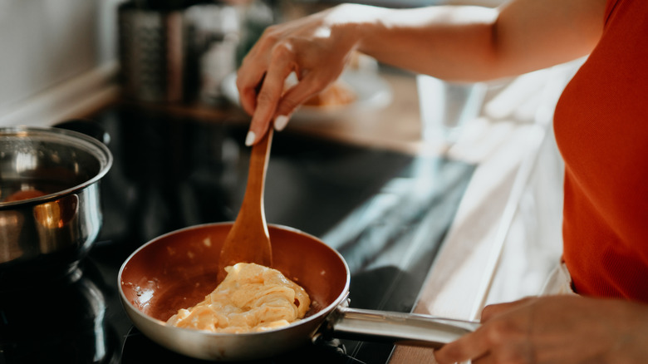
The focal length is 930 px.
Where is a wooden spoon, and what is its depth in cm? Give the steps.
Pixel: (251, 217)
Edge pixels: (221, 280), (271, 125)
Apparent size = sqrt((271 - 221)**2 + (280 - 125)**2) = 163 px
Physical size ~ 15.6 cm
Distance = focal length * physical size / apparent size = 930 * 15.6 / 163 = 89.0 cm
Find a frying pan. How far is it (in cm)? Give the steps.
Pixel: (298, 260)
Edge pixels: (119, 277), (478, 325)
Apparent size = sqrt((478 - 119)**2 + (325 - 277)**2) = 362 px
Physical size ~ 33.2 cm
Distance = focal length * physical size / apparent size = 930 * 33.2 / 362 = 85.3 cm
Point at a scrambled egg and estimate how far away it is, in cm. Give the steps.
Pixel: (247, 302)
Edge pixels: (167, 321), (305, 291)
Apparent size = sqrt((305 - 167)**2 + (321 - 291)**2) = 141 px
Physical size ~ 12.4 cm
Distance = focal length * physical size / apparent size = 930 * 12.4 / 141 = 81.8 cm
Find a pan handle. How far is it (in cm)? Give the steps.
Pixel: (396, 327)
Edge pixels: (328, 322), (473, 331)
Apparent size = sqrt((473 - 328)**2 + (331 - 322)**2) = 145 px
Physical size ~ 11.6 cm
Distance = focal length * physical size / apparent size = 930 * 11.6 / 145 = 74.4 cm
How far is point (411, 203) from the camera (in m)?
1.11
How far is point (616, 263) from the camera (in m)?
0.84
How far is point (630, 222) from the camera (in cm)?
80.3
